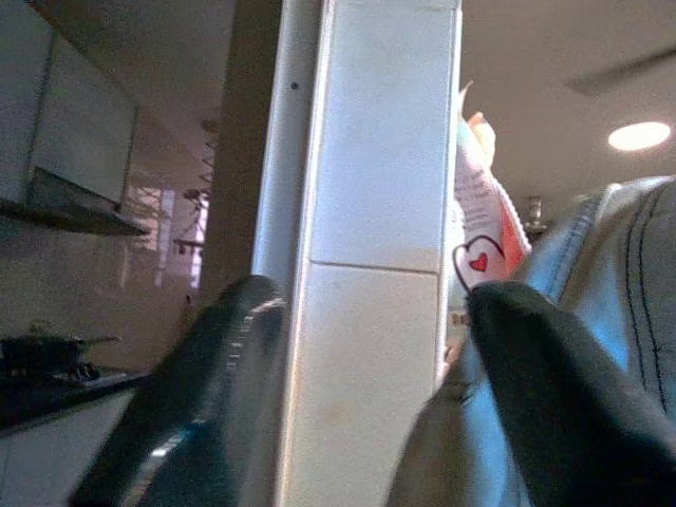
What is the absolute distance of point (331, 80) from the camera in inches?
18.33

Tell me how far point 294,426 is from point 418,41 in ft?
1.395

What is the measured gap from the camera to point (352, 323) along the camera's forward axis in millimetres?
414

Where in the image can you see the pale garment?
[624, 274]

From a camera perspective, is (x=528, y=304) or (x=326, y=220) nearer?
(x=528, y=304)

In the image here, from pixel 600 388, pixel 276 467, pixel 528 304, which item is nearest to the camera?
pixel 600 388

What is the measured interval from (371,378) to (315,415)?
6.2 cm

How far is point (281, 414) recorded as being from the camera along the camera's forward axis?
0.388m

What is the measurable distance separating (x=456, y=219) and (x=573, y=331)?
43.9 cm

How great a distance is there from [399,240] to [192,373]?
382mm

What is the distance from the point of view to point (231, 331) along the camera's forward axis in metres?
0.074

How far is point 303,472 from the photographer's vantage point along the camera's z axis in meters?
0.388

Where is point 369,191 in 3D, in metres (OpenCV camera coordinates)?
(0.028, -0.064, 0.446)

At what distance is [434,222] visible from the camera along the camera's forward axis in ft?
1.454

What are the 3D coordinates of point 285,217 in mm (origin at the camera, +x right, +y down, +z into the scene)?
(-57, -37, 436)

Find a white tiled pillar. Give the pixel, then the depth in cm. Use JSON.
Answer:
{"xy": [371, 210], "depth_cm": 44.1}

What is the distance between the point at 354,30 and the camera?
18.84 inches

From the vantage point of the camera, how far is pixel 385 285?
42.5cm

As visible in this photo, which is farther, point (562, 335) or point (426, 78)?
point (426, 78)
